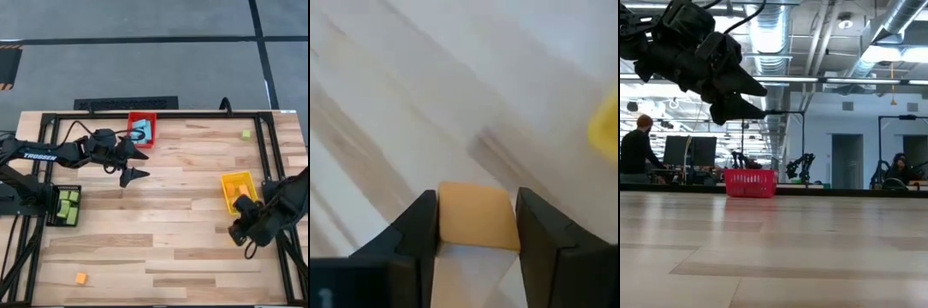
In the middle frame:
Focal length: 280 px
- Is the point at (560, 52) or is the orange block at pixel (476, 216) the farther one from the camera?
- My answer is the point at (560, 52).
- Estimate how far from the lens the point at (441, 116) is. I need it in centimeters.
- That's 20.3 centimeters.
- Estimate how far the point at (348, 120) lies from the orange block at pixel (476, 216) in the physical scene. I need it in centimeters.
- I'd say 18.0 centimeters.
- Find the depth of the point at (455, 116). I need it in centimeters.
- Close to 19.9 centimeters.
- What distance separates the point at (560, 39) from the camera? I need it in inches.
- The depth is 6.9 inches.
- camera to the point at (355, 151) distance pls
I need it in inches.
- Close to 9.1 inches.
